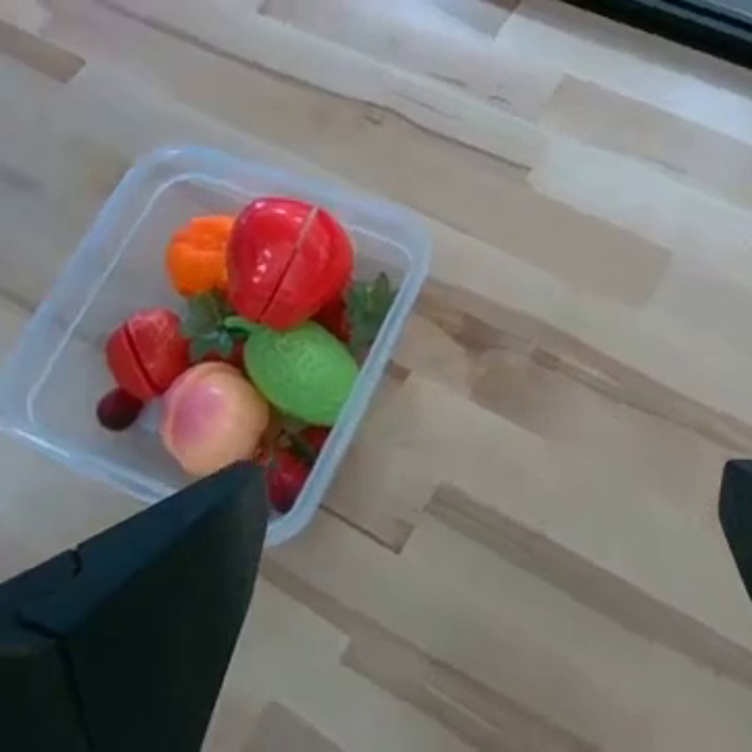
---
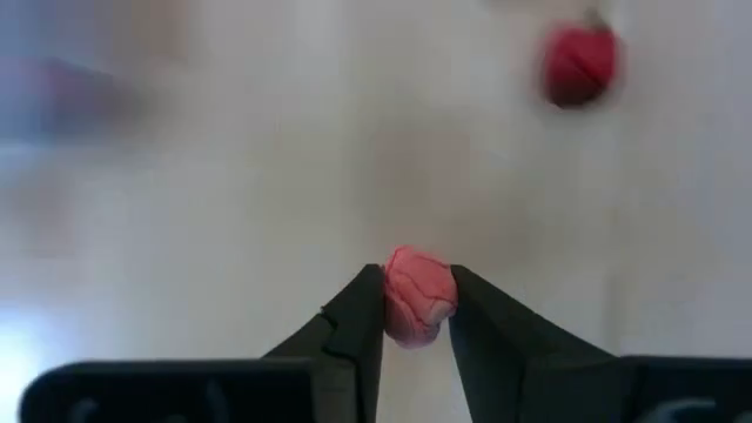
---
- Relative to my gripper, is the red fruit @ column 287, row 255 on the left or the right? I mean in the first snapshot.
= left
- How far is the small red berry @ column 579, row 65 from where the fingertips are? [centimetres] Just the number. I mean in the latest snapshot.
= 7.2
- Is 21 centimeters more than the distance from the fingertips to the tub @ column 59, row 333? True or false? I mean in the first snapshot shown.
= False
